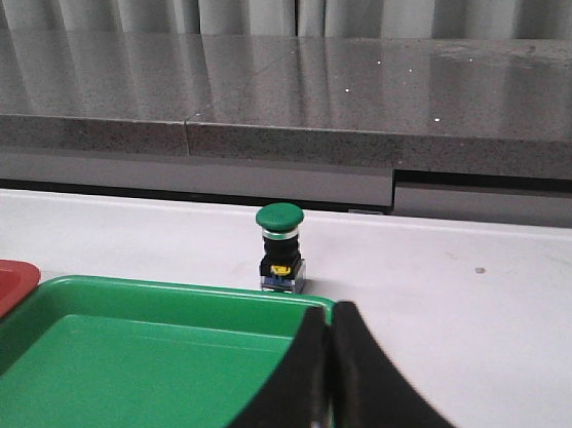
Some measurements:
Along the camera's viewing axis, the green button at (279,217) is 40 cm out.
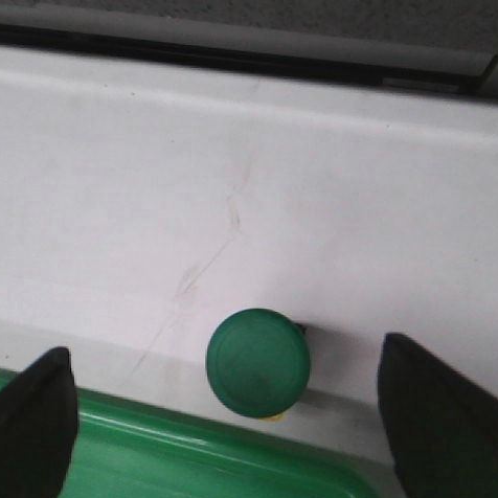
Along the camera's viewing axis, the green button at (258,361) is 19 cm out.
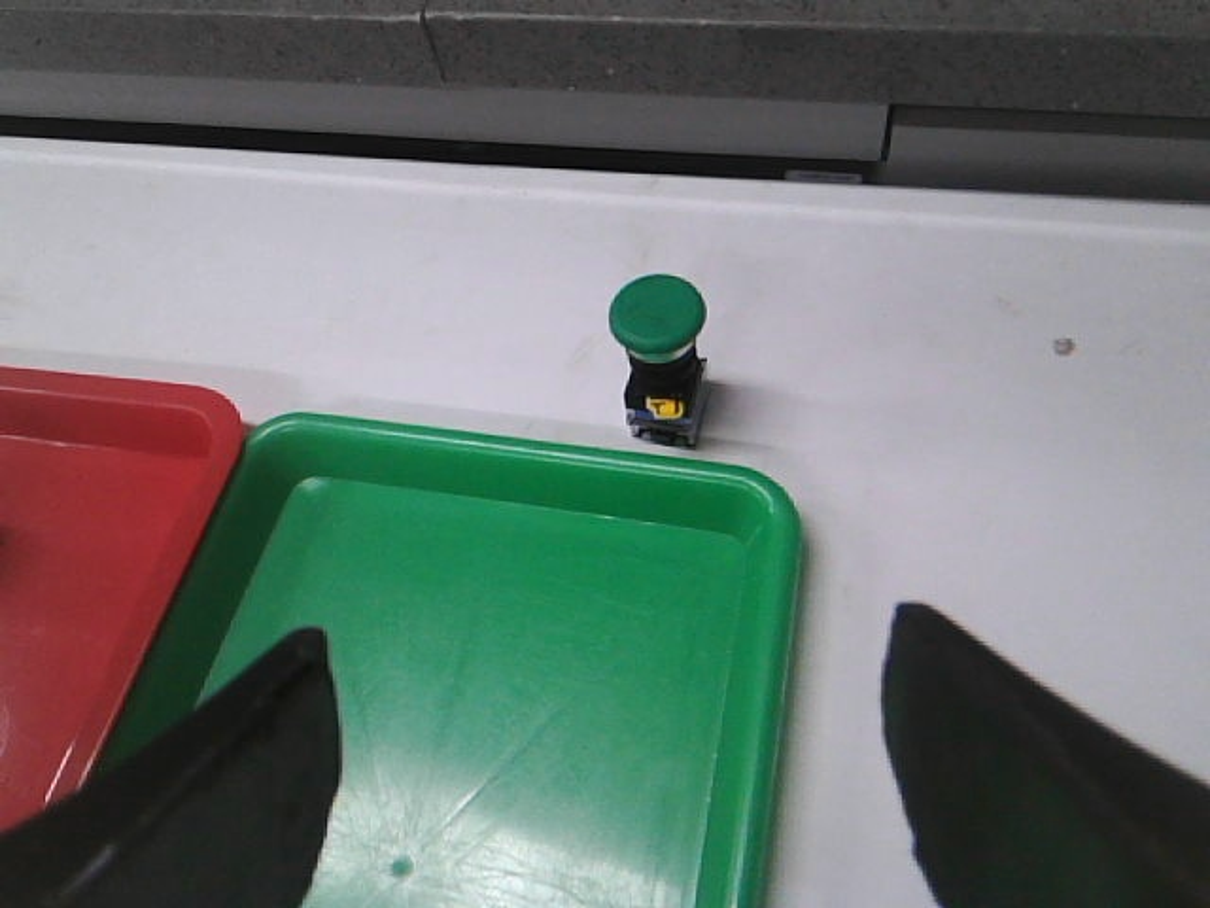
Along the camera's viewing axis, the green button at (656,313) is 36 cm out.
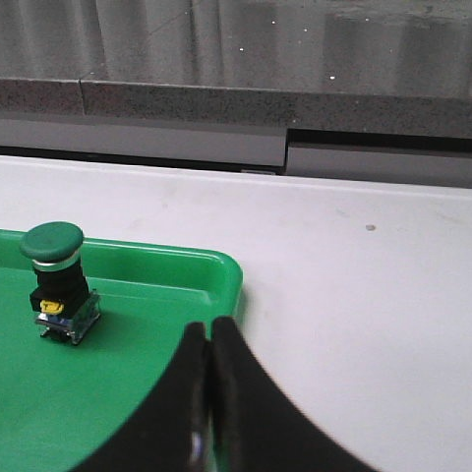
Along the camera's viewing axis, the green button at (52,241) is 30 cm out.
